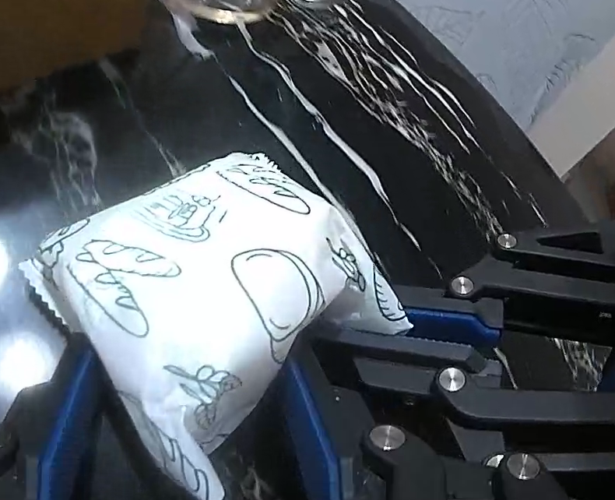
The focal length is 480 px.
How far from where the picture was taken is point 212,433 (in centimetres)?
9.3

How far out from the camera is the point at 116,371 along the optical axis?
0.092m

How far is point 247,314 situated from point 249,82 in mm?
149

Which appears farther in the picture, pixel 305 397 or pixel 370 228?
pixel 370 228

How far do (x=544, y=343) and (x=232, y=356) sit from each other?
0.638 feet

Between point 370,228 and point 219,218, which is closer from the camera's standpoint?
point 219,218

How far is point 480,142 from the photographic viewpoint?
0.934 ft

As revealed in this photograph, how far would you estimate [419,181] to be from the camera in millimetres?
234

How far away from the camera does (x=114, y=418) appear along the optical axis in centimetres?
12.2

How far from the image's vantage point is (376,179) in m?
0.219

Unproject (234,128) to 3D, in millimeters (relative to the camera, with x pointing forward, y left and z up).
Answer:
(195, 30, 51)

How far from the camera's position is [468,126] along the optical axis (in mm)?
287

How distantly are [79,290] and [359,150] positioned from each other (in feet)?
0.514

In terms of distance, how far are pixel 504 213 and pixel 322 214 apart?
17.7 centimetres

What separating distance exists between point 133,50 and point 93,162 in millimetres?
70

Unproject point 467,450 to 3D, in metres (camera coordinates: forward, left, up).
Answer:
(0.096, -0.038, -0.044)

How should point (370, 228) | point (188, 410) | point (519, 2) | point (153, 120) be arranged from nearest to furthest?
1. point (188, 410)
2. point (153, 120)
3. point (370, 228)
4. point (519, 2)

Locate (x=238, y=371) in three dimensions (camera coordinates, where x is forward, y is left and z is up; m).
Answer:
(0.093, 0.013, -0.024)

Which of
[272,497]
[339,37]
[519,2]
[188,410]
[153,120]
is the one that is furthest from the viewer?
[519,2]

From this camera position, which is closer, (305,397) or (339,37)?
(305,397)

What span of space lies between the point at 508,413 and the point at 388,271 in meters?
0.099

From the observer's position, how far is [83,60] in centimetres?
17.5

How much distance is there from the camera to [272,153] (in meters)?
0.198
